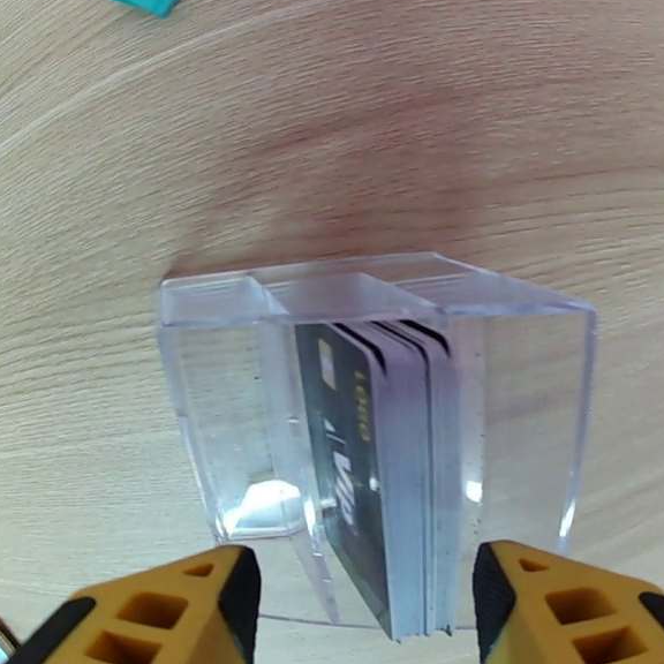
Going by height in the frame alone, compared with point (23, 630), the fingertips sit higher.
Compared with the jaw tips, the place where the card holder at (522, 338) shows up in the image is higher.
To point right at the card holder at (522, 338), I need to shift 2.1 inches right and 0.3 inches up.
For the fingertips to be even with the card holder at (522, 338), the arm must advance 3.4 inches.
